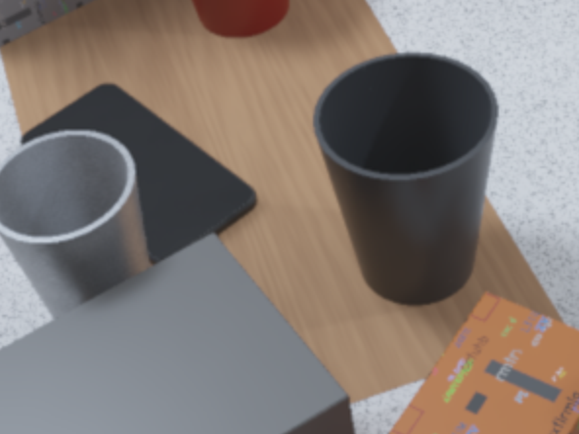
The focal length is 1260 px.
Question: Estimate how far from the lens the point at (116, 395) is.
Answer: 55.8 centimetres from the camera.

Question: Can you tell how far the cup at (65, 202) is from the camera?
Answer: Roughly 65.5 centimetres.

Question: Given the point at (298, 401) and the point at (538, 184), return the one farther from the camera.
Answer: Looks like the point at (538, 184).

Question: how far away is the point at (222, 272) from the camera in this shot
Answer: Its depth is about 59.9 centimetres.

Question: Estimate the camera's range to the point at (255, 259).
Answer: The depth is 69.7 centimetres.

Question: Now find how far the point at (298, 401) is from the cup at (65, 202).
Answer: Just about 18.6 centimetres.

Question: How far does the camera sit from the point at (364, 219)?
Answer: The depth is 61.0 centimetres.

